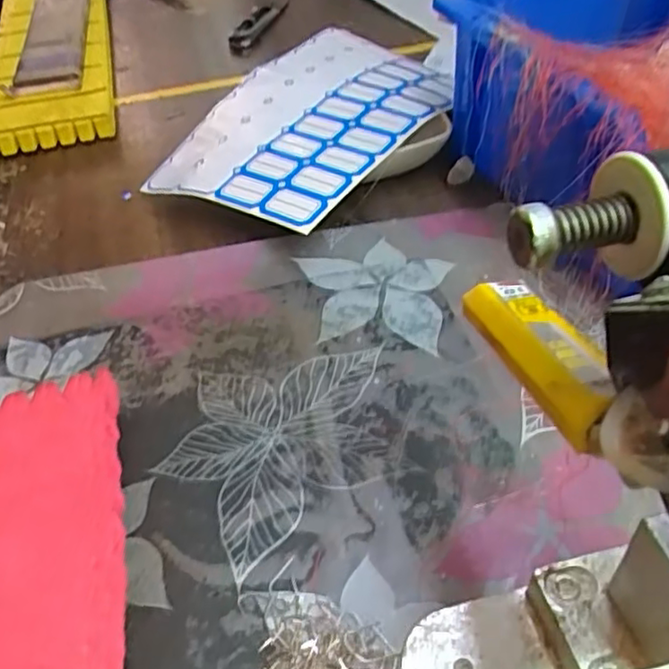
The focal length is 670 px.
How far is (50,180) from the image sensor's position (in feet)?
1.259

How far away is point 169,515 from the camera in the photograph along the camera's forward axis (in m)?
0.217

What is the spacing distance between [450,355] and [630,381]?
16.2 cm

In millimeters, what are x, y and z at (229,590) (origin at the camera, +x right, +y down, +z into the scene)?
(-31, 76, 198)

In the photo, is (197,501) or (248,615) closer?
(248,615)

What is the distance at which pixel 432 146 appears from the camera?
1.118 ft

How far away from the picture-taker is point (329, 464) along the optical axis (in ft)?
0.744

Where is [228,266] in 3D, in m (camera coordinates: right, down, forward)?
(-0.048, -0.031, 0.302)

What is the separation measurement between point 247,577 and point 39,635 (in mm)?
57

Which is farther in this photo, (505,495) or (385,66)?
(385,66)

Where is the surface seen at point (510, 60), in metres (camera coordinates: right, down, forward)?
(0.071, -0.111, 0.269)

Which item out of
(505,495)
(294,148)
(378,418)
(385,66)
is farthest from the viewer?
(385,66)

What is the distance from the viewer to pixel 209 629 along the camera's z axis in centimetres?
19.0

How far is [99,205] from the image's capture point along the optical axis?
36.1 centimetres

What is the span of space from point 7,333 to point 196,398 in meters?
0.097

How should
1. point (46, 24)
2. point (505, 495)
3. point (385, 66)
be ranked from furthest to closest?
point (46, 24) → point (385, 66) → point (505, 495)

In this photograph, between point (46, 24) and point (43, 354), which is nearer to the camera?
point (43, 354)

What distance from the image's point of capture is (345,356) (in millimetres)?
263

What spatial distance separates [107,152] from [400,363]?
25.0 cm

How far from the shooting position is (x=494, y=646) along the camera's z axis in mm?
161

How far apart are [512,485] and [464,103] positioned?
194 mm

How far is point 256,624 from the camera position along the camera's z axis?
190mm

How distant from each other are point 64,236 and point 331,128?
0.148m
